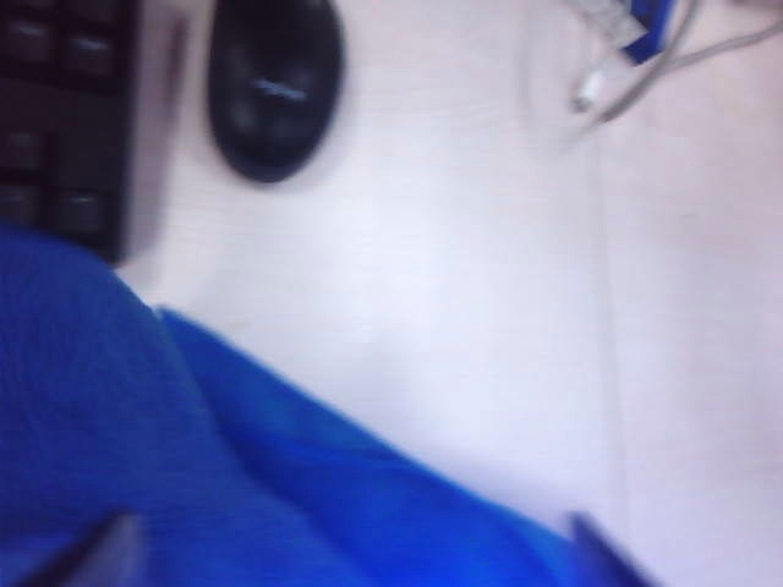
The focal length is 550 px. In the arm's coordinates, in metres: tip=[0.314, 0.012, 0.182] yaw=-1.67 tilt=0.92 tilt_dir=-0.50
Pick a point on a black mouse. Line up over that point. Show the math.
Black mouse: at (275, 61)
Where the gripper would land: (202, 492)
Error right in the image ≈ 0.000 m
Error up in the image ≈ 0.175 m
Image right, in the arm's axes = (cos(yaw), sin(yaw)) = (cos(-1.67), sin(-1.67)) = (-0.099, -0.995)
Image up, in the arm's axes = (-sin(yaw), cos(yaw)) = (0.995, -0.099)
Move = error right · image right + error up · image up = 0.000 · (-0.099, -0.995) + 0.175 · (0.995, -0.099) = (0.174, -0.017) m
Goal = tip + move = (0.314, 0.012) + (0.174, -0.017) = (0.488, -0.005) m
Distance to move = √(0.174² + (-0.017)²) = 0.175 m
Lined up before the move (within 0.02 m)? 0.175 ≥ 0.02, so no
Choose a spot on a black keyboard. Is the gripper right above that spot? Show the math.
Black keyboard: at (66, 49)
Where the gripper would land: (202, 492)
Error right in the image ≈ -0.073 m
Error up in the image ≈ 0.148 m
Image right, in the arm's axes = (cos(yaw), sin(yaw)) = (cos(-1.67), sin(-1.67)) = (-0.099, -0.995)
Image up, in the arm's axes = (-sin(yaw), cos(yaw)) = (0.995, -0.099)
Move = error right · image right + error up · image up = -0.073 · (-0.099, -0.995) + 0.148 · (0.995, -0.099) = (0.154, 0.058) m
Goal = tip + move = (0.314, 0.012) + (0.154, 0.058) = (0.468, 0.070) m
Distance to move = √(0.154² + 0.058²) = 0.165 m
Lined up (within 0.02 m)? 0.165 ≥ 0.02, so no
